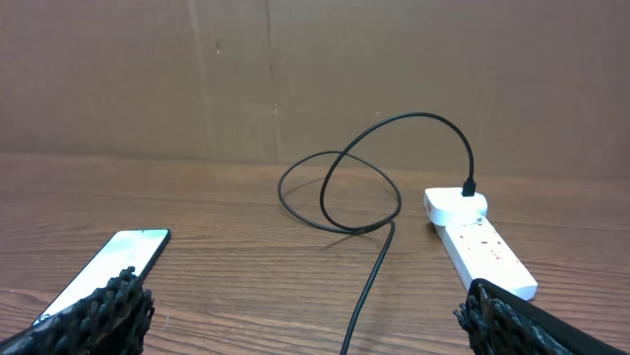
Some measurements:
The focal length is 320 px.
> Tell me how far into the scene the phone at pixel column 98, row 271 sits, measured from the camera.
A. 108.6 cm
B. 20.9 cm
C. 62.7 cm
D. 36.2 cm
D
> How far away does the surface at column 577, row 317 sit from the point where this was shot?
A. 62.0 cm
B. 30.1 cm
B
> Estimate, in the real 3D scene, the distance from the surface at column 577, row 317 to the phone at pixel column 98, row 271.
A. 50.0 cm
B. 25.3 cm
A
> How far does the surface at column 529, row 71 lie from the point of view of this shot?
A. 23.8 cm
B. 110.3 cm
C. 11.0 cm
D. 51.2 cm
D
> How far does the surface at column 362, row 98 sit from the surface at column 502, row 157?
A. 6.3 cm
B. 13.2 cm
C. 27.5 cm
C
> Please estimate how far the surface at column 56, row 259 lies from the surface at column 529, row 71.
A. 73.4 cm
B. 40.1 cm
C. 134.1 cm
A
